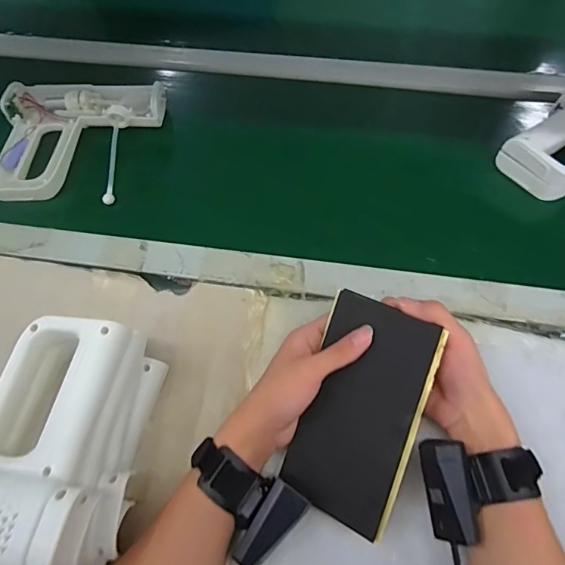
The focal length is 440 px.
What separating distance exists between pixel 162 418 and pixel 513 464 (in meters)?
0.31

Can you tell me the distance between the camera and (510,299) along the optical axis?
18.93 inches

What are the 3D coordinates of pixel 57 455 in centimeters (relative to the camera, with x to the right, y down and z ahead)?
(-16.6, 12.3, 34.2)

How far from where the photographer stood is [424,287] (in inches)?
19.05

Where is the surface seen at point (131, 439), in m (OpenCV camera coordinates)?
(-0.140, 0.140, 0.430)

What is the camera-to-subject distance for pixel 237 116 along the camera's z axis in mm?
598

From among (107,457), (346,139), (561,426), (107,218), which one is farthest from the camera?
(346,139)

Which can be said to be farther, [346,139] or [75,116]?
[346,139]

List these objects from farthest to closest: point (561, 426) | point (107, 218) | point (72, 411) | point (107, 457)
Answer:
point (107, 218)
point (561, 426)
point (107, 457)
point (72, 411)

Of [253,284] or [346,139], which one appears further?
[346,139]

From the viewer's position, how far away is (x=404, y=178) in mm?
681

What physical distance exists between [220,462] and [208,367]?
11.6cm

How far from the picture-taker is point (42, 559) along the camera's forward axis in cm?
30.6

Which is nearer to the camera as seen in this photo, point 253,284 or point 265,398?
point 265,398

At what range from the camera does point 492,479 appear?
386mm

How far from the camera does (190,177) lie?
0.59 m

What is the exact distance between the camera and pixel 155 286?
0.50 meters

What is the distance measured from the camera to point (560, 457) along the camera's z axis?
1.423 feet

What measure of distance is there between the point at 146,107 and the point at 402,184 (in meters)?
0.40

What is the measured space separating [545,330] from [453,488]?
20.5cm

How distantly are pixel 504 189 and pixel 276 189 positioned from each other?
0.33 meters

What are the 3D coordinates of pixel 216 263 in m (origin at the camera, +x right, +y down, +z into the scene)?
(-0.077, -0.026, 0.507)

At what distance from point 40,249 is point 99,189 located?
0.10m
